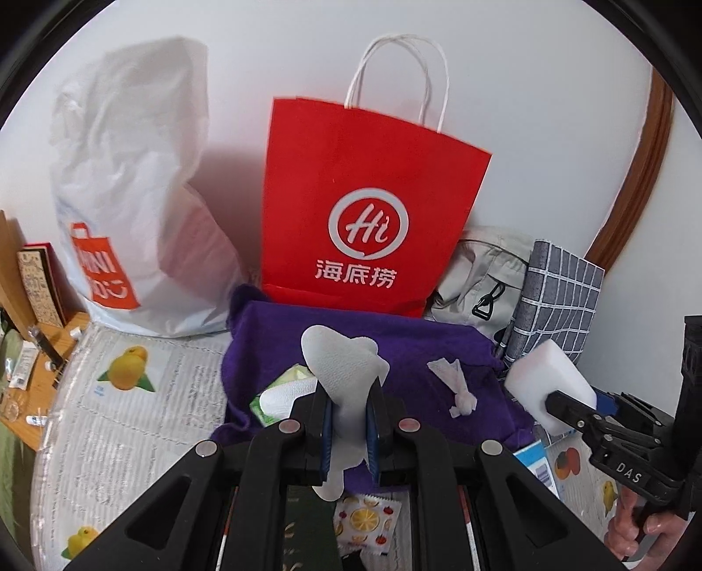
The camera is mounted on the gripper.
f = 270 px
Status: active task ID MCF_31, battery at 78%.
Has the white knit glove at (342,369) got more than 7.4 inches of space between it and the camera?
Nope.
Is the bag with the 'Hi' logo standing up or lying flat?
Standing upright
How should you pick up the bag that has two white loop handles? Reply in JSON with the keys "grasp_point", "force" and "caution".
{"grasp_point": "both loop handles together", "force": "gentle", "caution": "lift slowly and straight up so the handles don't tear"}
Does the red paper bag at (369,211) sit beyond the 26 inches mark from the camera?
Nope.
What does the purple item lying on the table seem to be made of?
It seems to be made of soft fabric.
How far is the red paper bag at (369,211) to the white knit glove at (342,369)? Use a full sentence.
The actual distance between the red paper bag at (369,211) and the white knit glove at (342,369) is close to 8 inches.
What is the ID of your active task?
Your active task ID is MCF_31.
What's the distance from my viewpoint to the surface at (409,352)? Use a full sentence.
The distance from the camera to the surface at (409,352) comes out to 14 inches.
